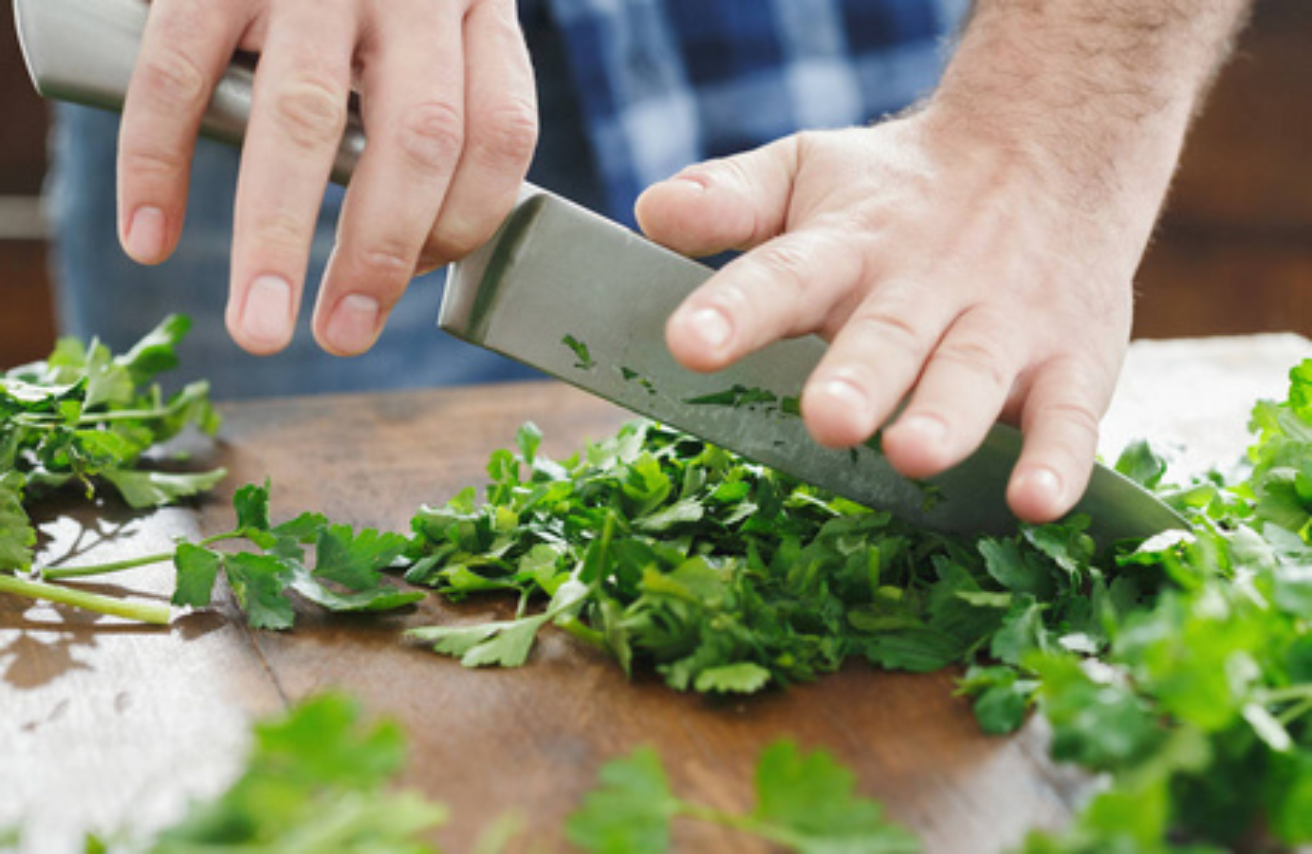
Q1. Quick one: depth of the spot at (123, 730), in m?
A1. 0.405 m

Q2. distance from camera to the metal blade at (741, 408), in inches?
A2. 18.7 in

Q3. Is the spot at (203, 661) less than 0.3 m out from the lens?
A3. No

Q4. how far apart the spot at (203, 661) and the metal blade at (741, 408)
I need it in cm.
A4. 14.2 cm

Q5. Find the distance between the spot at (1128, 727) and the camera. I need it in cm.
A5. 36.0 cm

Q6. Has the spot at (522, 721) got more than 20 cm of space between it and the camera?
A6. Yes

